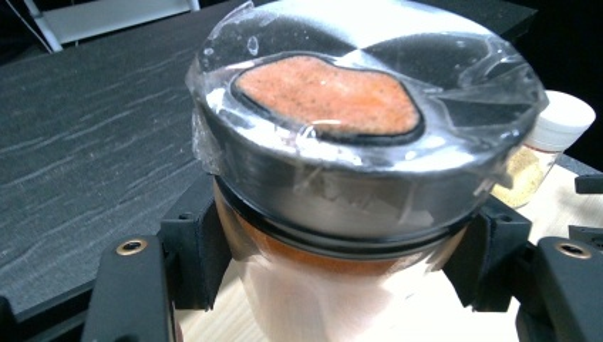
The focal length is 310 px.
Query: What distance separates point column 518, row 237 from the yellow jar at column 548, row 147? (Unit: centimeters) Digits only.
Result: 31.0
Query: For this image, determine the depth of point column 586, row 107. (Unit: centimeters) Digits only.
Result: 29.5
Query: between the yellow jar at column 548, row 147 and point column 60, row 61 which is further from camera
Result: yellow jar at column 548, row 147
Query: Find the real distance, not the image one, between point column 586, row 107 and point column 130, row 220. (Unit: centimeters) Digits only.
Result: 39.2
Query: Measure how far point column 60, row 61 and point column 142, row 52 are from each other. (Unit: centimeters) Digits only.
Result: 5.2
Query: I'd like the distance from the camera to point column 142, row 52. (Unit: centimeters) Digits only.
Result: 21.6
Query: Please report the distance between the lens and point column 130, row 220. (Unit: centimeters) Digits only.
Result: 12.4
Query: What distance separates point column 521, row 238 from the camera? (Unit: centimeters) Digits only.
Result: 7.2
